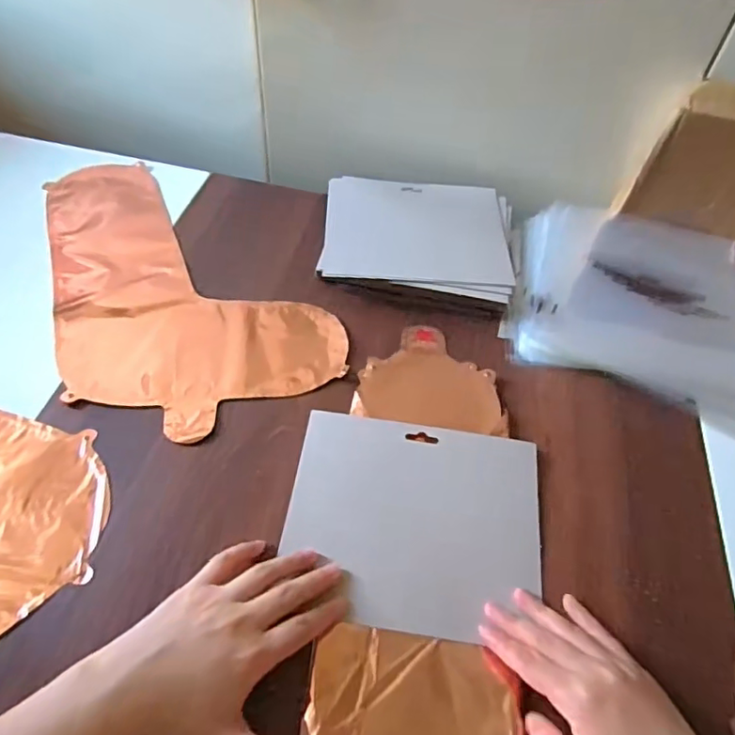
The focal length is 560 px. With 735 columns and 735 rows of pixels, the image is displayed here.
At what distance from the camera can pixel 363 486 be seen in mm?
458

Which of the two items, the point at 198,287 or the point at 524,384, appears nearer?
the point at 524,384

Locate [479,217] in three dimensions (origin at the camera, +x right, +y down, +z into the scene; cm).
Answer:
(12.9, -17.3, 64.8)

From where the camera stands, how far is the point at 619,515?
1.494 ft

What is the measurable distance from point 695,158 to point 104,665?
2.170 ft

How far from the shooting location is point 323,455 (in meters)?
0.467

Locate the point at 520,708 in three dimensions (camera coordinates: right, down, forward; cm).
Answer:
(9.7, 21.7, 35.8)

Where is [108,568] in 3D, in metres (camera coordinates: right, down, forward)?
(-0.183, 0.142, 0.398)

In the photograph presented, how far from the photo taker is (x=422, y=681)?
0.367 metres

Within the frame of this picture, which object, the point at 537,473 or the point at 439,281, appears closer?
the point at 537,473

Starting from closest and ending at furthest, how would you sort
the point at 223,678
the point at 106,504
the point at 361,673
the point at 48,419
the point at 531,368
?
the point at 223,678 → the point at 361,673 → the point at 106,504 → the point at 48,419 → the point at 531,368

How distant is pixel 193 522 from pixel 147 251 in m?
0.323

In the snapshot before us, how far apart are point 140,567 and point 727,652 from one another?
16.35 inches

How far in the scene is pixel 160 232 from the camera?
0.634 m

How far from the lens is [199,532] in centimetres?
41.9

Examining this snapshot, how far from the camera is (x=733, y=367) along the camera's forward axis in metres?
0.531

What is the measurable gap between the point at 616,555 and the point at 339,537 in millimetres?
214

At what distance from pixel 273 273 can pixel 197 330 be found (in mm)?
107

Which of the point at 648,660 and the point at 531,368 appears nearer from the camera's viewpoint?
the point at 648,660

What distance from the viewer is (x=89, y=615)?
1.243 feet

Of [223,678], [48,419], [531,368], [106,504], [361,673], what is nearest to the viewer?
[223,678]

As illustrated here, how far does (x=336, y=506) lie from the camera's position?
0.446m

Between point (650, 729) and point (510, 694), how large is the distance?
8.1 cm
